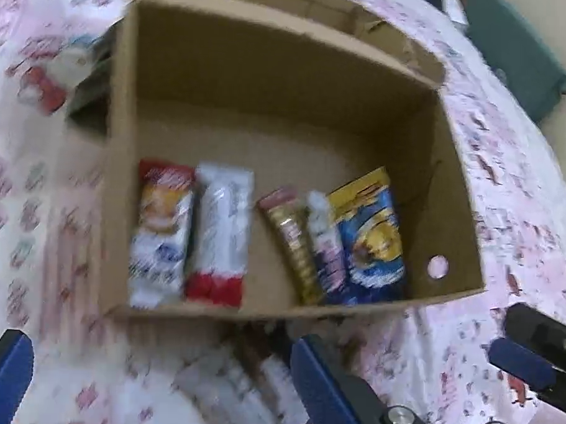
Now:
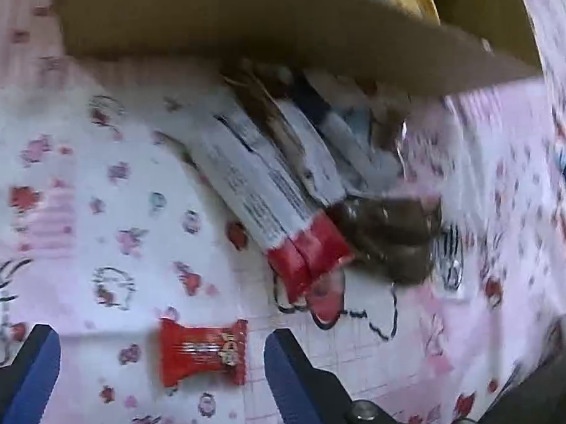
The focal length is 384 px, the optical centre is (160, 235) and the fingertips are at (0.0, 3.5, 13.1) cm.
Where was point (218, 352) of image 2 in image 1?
out of view
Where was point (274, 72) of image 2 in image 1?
[262, 326]
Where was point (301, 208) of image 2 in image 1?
out of view
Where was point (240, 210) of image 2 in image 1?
out of view
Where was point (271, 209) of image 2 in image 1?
out of view
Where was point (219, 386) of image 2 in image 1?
out of view
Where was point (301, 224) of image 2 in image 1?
out of view
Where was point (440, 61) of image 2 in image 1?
[396, 302]
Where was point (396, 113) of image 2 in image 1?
[357, 339]
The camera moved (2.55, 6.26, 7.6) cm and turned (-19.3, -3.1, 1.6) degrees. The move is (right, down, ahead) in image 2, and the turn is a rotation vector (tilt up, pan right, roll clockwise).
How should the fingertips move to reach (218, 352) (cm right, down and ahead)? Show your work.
In image 1: out of view, so can't triangulate
Depth ≈ 15.6 cm
Right of the camera ≈ 2.5 cm
Down from the camera ≈ 5.0 cm
Offset = (right, down, depth) - fingertips = (2.5, 5.0, 15.6) - (0.0, 3.5, 13.1) = (2.5, 1.5, 2.5) cm
Is that point where the fingertips would close? no
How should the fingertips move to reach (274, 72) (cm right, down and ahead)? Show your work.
In image 1: (262, 326)
Lens distortion: too large to triangulate
Depth ≈ 18.9 cm
Right of the camera ≈ 6.2 cm
Down from the camera ≈ -8.8 cm
Offset = (right, down, depth) - fingertips = (6.2, -8.8, 18.9) - (0.0, 3.5, 13.1) = (6.2, -12.3, 5.8) cm
Is that point where the fingertips would close? no
